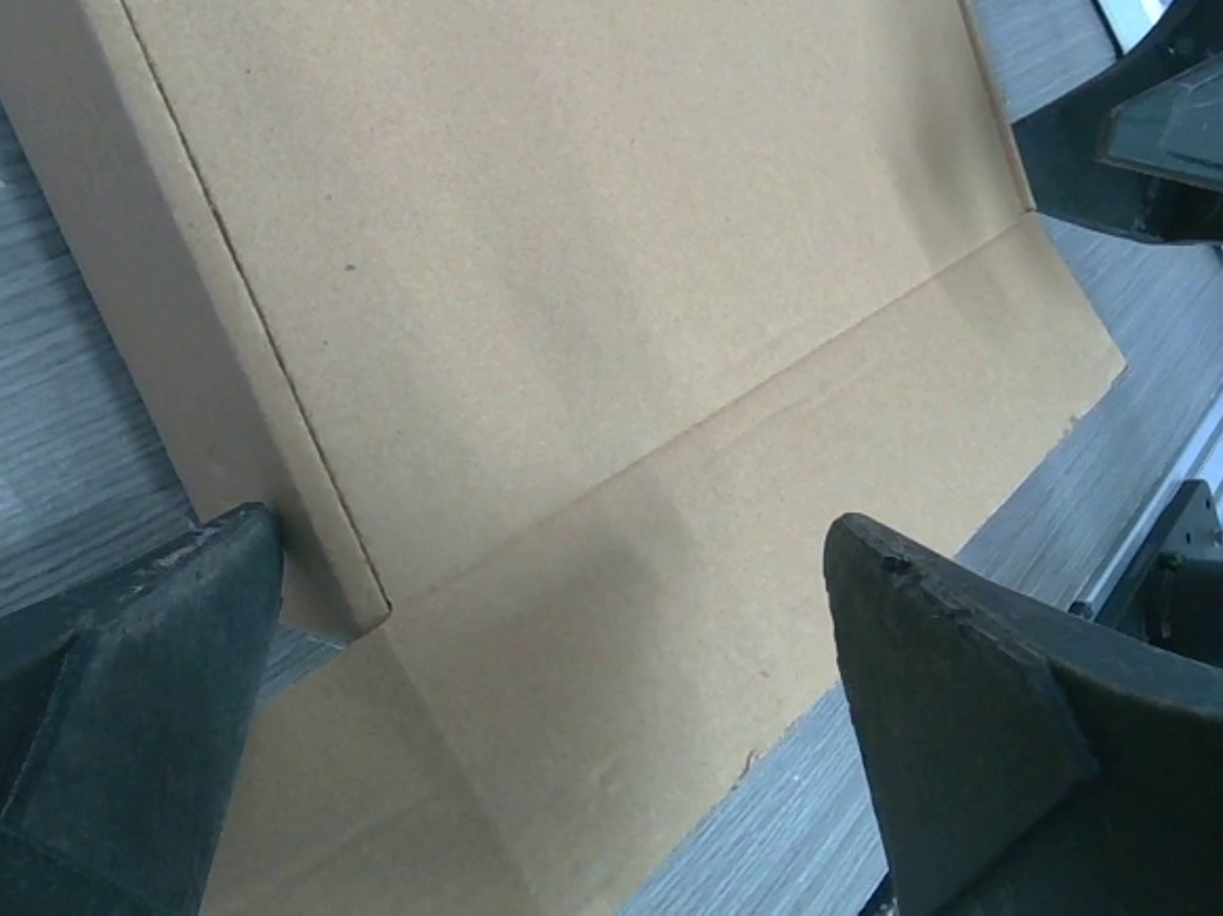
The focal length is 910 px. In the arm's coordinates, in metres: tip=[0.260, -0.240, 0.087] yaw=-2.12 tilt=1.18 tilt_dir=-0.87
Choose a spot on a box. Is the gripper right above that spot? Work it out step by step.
Box: pixel (557, 223)
Spot straight below the gripper: (516, 529)
Offset right in the image ≈ 0.007 m
Offset up in the image ≈ 0.057 m
Image right, in the arm's axes = (cos(yaw), sin(yaw)) = (cos(-2.12), sin(-2.12)) = (-0.522, -0.853)
Image up, in the arm's axes = (-sin(yaw), cos(yaw)) = (0.853, -0.522)
Move = offset right × image right + offset up × image up = 0.007 × (-0.522, -0.853) + 0.057 × (0.853, -0.522) = (0.045, -0.036) m
Goal = tip + move = (0.260, -0.240) + (0.045, -0.036) = (0.305, -0.276) m
Distance to move = √(0.045² + (-0.036)²) = 0.058 m
Lined up (within 0.02 m)? 0.058 ≥ 0.02, so no
